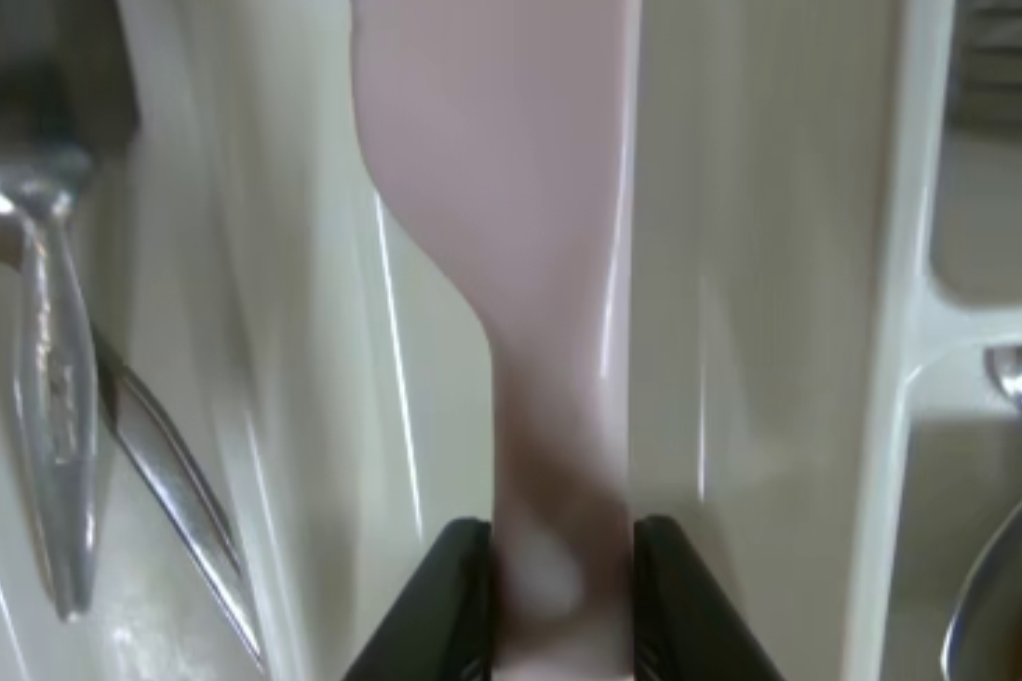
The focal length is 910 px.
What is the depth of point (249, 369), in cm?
15.8
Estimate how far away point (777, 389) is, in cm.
14.5
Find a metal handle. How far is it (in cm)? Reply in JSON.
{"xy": [57, 364], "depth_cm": 15.6}
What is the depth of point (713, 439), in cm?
16.8
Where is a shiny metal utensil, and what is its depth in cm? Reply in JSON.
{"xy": [26, 57], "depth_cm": 13.1}
